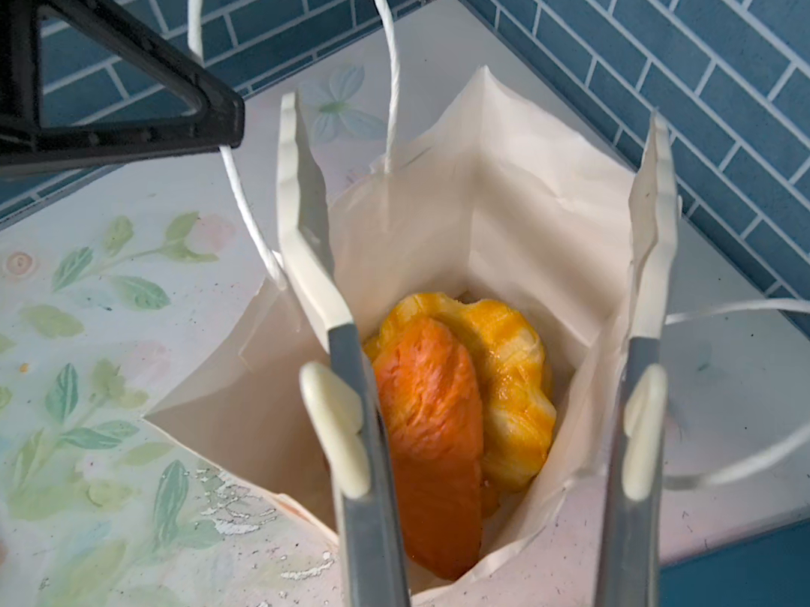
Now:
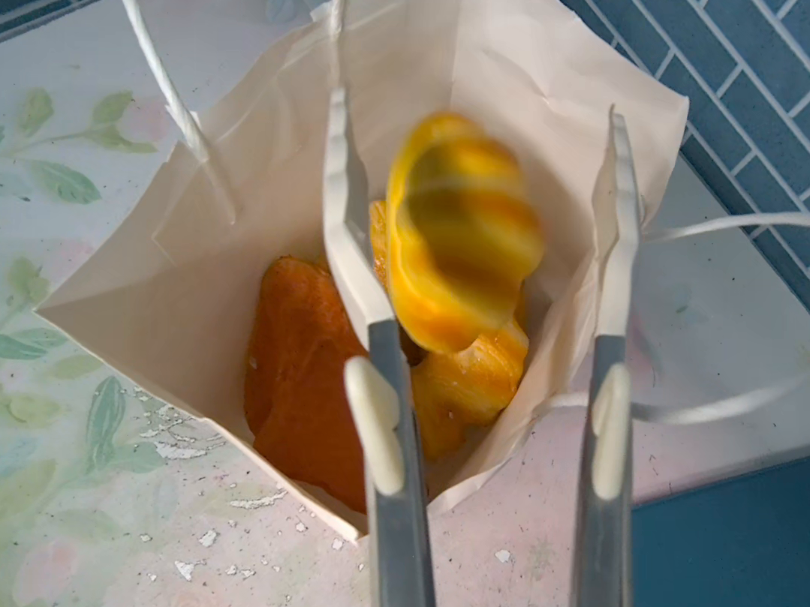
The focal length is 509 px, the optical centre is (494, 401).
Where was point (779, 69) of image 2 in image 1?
[775, 143]
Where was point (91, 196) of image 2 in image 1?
[162, 302]
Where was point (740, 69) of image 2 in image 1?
[738, 145]
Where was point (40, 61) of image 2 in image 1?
[124, 193]
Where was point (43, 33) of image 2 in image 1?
[128, 170]
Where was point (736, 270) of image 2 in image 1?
[753, 328]
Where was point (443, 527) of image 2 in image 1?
[481, 592]
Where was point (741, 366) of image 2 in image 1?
[768, 419]
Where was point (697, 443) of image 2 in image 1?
[731, 498]
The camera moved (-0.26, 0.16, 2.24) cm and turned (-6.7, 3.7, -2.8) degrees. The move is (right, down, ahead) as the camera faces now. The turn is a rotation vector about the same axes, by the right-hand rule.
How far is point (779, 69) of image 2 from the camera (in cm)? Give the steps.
Same point in image 1: (775, 143)
Lens distortion: small, but non-square pixels can throw off triangulation
Estimated depth ≈ 45.5 cm
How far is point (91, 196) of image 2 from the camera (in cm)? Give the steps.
Same point in image 1: (162, 302)
Lens distortion: small, but non-square pixels can throw off triangulation
Estimated depth ≈ 40.9 cm
